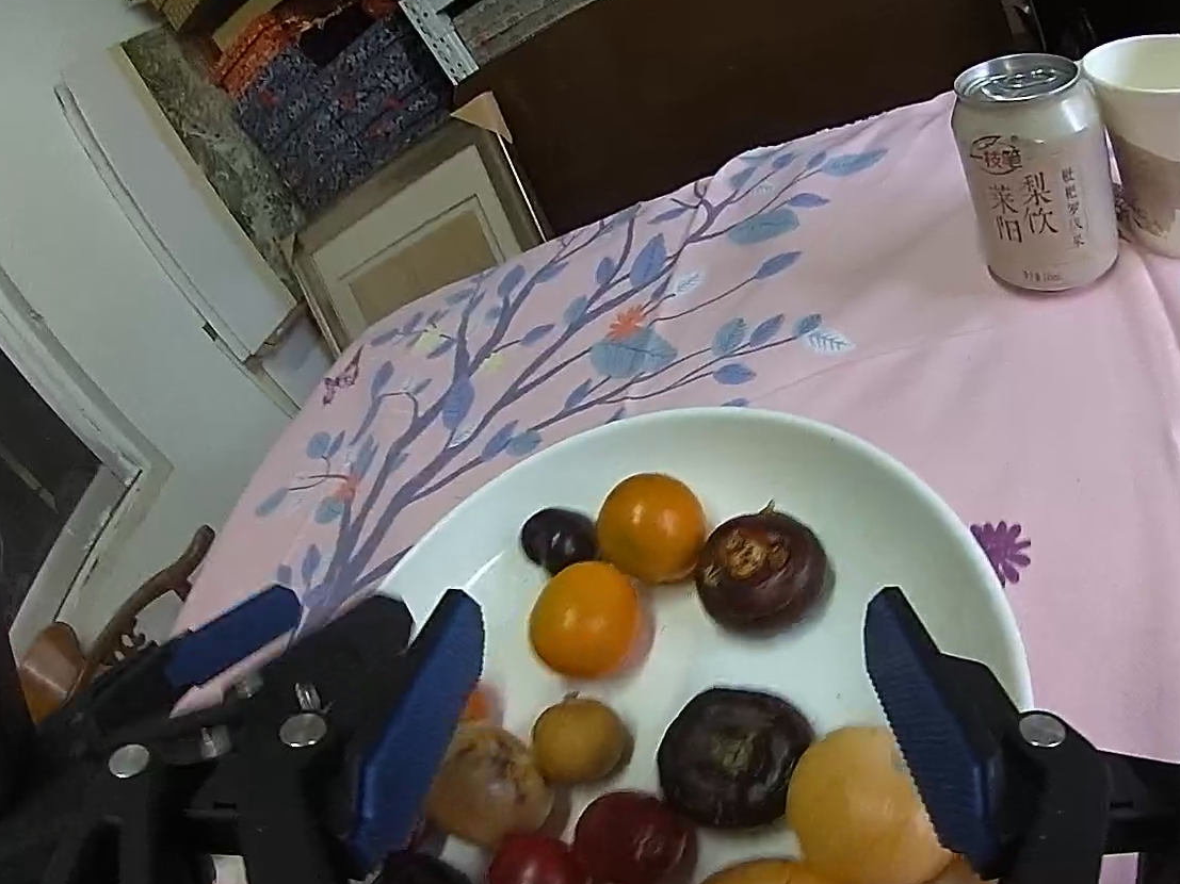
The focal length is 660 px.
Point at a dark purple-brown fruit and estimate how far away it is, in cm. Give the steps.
Position in the image: (764, 566)
Edges: (697, 592), (824, 551)
Size in the image = sqrt((824 - 697)^2 + (592 - 551)^2) = 133 px
Real size: about 4.1 cm
Distance = focal length * real size / size in the image = 660 * 4.1 / 133 = 20.3 cm
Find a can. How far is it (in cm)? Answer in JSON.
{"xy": [1024, 118], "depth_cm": 19.8}
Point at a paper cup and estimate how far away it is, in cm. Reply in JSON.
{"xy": [1166, 89], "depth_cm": 16.7}
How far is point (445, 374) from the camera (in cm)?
45.7
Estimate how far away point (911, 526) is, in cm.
17.7
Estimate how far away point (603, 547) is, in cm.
22.0
